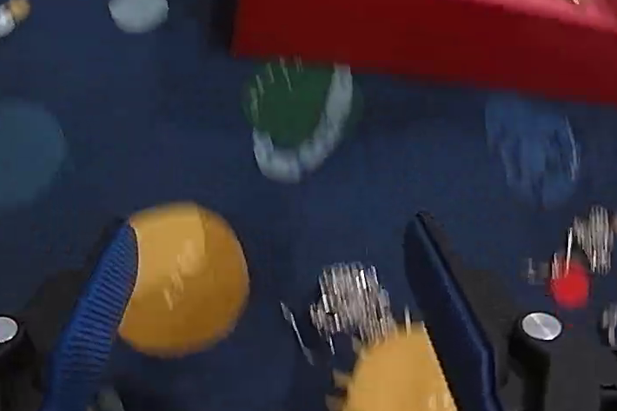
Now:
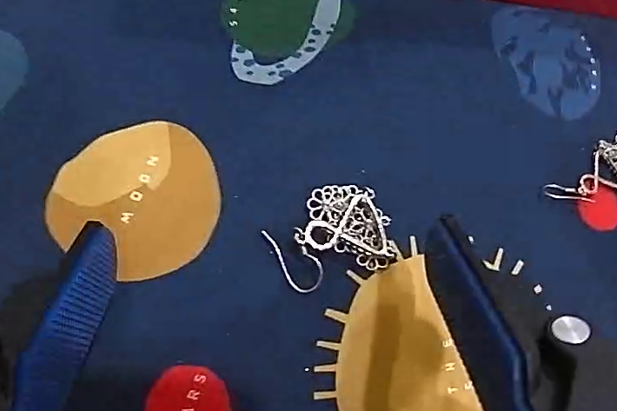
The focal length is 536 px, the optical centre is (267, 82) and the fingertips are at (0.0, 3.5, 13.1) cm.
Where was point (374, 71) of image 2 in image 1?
[378, 158]
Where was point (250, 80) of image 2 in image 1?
[271, 169]
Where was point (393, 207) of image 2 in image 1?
[391, 283]
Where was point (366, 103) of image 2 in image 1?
[371, 190]
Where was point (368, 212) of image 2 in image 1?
[371, 286]
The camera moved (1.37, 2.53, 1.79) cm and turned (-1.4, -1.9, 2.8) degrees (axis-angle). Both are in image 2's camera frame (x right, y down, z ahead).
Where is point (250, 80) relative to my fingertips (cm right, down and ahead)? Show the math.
Match in image 1: (271, 169)
Lens distortion: small
Without the rotation = (271, 169) rotated by (1.4, 1.9, -2.8) degrees = (293, 155)
Parallax in y = 155 - 80 = 75 px
Pixels from centre = 155 - 82 = 73 px
Depth = (focal length * move down - pixels from centre * move ahead) / parallax = (536 * 2.53 - 73 * 1.79) / 75 = (1356.08 - 130.67) / 75 = 1225.41 / 75 = 16.3 cm
Right of the camera = (x - centre x) * depth / focal length = (250 - 267) * 16.3 / 536 = -0.5 cm
Down from the camera = (y - centre y) * depth / focal length = (80 - 82) * 16.3 / 536 = -0.1 cm
From the fingertips = (right, down, depth) - fingertips = (-0.5, -0.1, 16.3) - (0.0, 3.5, 13.1) = (-0.5, -3.6, 3.2) cm
Between the fingers? no
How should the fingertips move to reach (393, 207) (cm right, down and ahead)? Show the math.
Match in image 1: (391, 283)
Lens distortion: too large to triangulate
Depth by eye ≈ 14.2 cm
Right of the camera ≈ 3.5 cm
Down from the camera ≈ 3.4 cm
From the fingertips = (right, down, depth) - fingertips = (3.5, 3.4, 14.2) - (0.0, 3.5, 13.1) = (3.5, -0.1, 1.1) cm
Between the fingers? maybe
